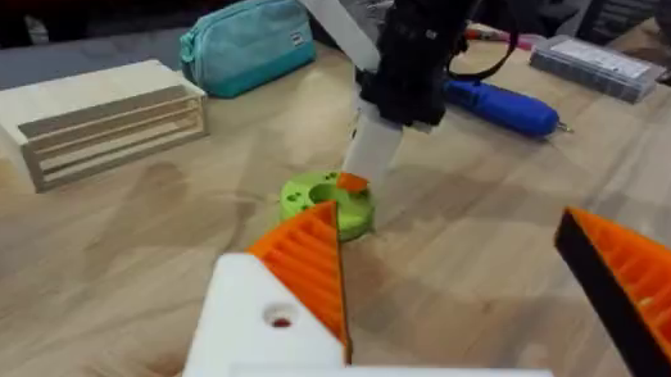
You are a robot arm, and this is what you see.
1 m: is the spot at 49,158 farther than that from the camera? No.
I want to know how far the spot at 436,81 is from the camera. 0.359 m.
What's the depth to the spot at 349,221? 0.409 m.
